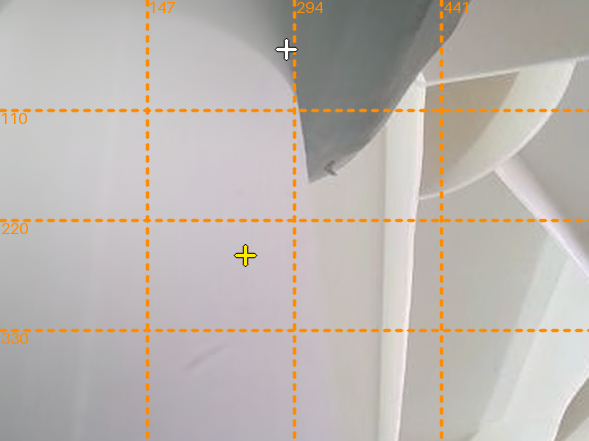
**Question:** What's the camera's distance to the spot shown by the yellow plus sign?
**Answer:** 5.3 centimetres

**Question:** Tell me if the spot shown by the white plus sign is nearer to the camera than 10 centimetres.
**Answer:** yes

